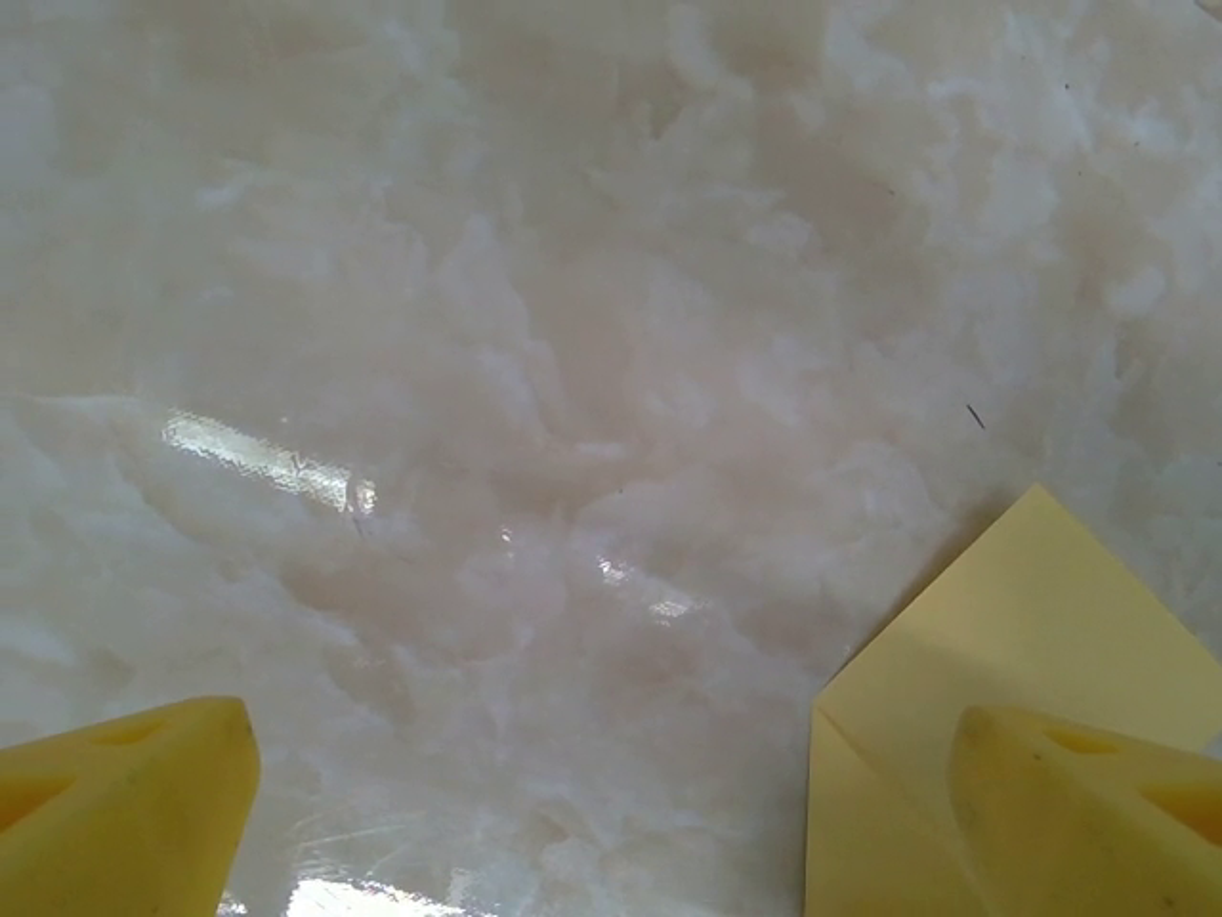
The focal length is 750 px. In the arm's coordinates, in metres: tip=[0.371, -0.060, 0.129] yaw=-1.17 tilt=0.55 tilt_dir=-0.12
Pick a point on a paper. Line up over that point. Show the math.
Paper: at (993, 650)
Where the gripper would land: (480, 594)
Offset right in the image: about 0.161 m
Offset up in the image: about -0.023 m
Image right, in the arm's axes = (cos(yaw), sin(yaw)) = (cos(-1.17), sin(-1.17)) = (0.390, -0.921)
Image up, in the arm's axes = (-sin(yaw), cos(yaw)) = (0.921, 0.390)
Move = offset right * image right + offset up * image up = 0.161 * (0.390, -0.921) + (-0.023) * (0.921, 0.390) = (0.042, -0.157) m
Goal = tip + move = (0.371, -0.060) + (0.042, -0.157) = (0.413, -0.217) m
Length of the move = sqrt(0.042^2 + (-0.157)^2) = 0.163 m
Lined up before moving (within 0.02 m)? 0.163 >= 0.02, so no
